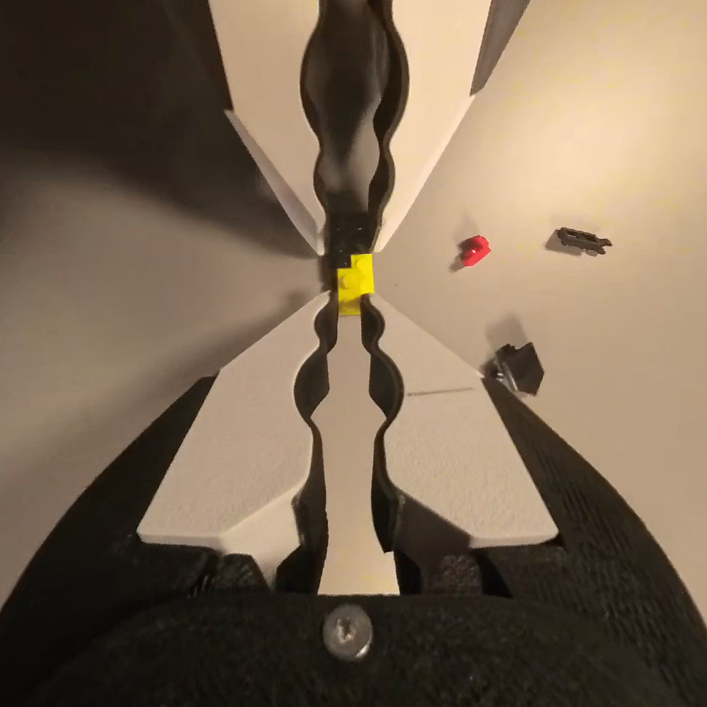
the camera and the point at (27,257) less than 30 cm apart?
(A) Yes
(B) No
-> (A)
What's the 3D distance the point at (27,257) to the point at (373,44)?
(A) 7.0 cm
(B) 15.1 cm
(C) 71.3 cm
(D) 32.8 cm
-> (B)
Which has the lower depth value, the point at (653,422) or the point at (483,566)?
(A) the point at (653,422)
(B) the point at (483,566)
-> (B)
how about the point at (322,233), is it farther than 29 cm from the camera
(A) No
(B) Yes
-> (A)
